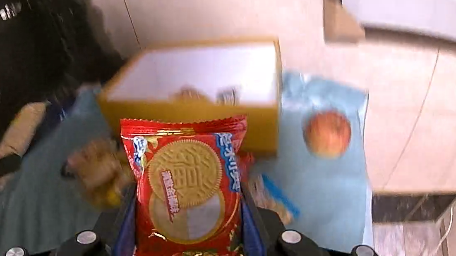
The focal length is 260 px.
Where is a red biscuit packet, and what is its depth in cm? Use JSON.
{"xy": [185, 167], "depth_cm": 9.9}
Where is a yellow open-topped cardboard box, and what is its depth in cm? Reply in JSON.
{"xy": [141, 91], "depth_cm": 59.1}
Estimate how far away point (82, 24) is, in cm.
56.6
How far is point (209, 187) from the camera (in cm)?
9.7
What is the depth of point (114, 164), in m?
0.40
